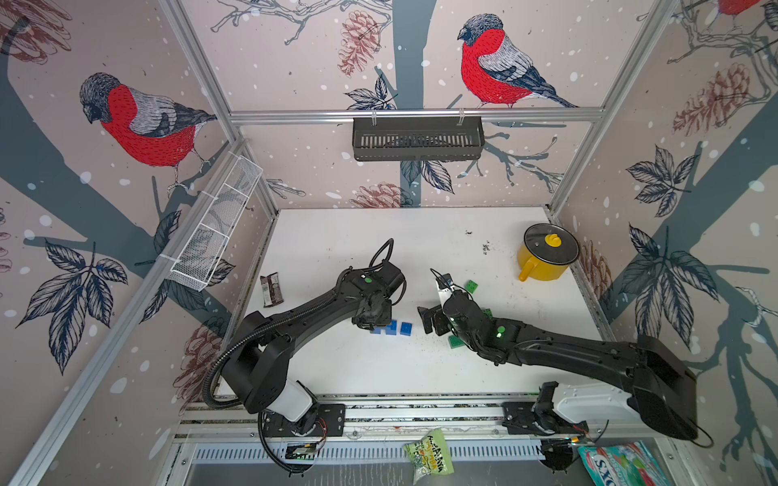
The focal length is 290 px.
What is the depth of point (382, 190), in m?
1.21
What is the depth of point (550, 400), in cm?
64.2
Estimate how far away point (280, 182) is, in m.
1.17
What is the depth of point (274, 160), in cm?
108.9
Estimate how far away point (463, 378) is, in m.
0.82
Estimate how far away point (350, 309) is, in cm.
56.0
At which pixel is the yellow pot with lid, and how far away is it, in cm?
(548, 251), 94.5 cm
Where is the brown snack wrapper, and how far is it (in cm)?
(271, 289), 98.2 cm
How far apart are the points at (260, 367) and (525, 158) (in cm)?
106.6
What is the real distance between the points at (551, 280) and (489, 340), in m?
0.54
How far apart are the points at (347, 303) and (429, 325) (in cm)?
27.1
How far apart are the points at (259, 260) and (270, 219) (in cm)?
21.5
